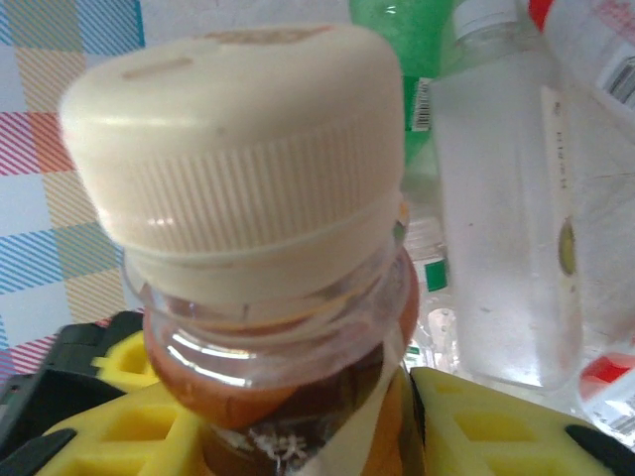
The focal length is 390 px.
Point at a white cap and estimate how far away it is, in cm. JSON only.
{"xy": [236, 156], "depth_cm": 4.5}
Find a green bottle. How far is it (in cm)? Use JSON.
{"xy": [411, 24], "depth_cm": 21.9}
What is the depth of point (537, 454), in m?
0.056
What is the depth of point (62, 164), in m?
0.598
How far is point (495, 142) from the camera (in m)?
0.194
